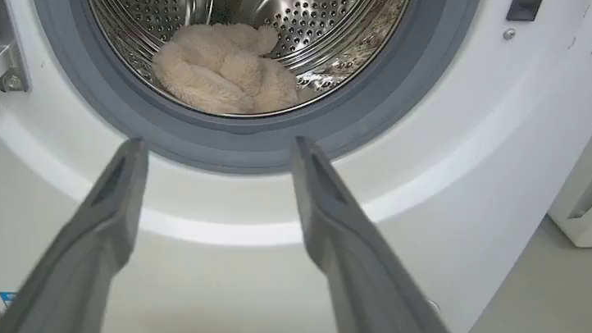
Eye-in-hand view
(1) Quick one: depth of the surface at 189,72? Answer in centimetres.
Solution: about 42.9 centimetres
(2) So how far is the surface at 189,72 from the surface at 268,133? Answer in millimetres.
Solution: about 113 millimetres
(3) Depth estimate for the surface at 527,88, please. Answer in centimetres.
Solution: about 36.8 centimetres
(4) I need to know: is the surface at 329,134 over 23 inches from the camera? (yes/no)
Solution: no
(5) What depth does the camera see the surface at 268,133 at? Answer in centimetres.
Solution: about 42.4 centimetres
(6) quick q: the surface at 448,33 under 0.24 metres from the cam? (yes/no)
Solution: no
